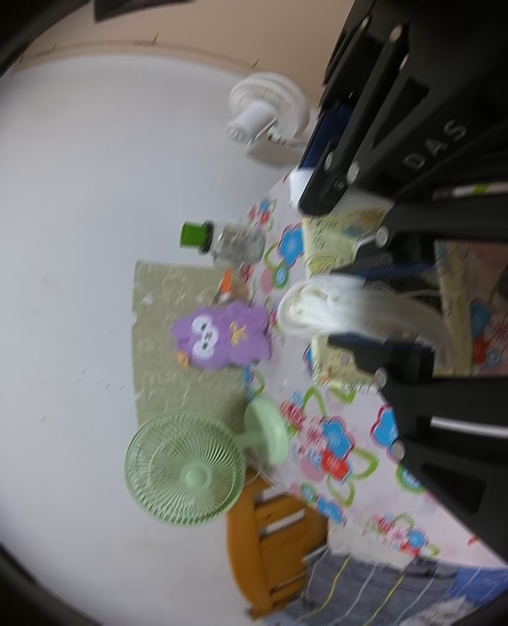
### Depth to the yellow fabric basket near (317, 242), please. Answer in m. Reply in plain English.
The yellow fabric basket near (317, 242) has a depth from the camera of 0.275 m.

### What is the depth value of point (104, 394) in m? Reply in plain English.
Point (104, 394) is at a depth of 0.421 m.

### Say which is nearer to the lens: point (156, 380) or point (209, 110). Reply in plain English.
Comparing point (156, 380) with point (209, 110), the nearer to the camera is point (156, 380).

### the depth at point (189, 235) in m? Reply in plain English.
The estimated depth of point (189, 235) from the camera is 0.457 m.

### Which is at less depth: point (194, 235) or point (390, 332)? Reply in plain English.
Weighing point (194, 235) against point (390, 332) for camera distance, the nearer is point (390, 332).

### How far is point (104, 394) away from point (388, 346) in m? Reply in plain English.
Point (104, 394) and point (388, 346) sit about 0.573 m from each other.

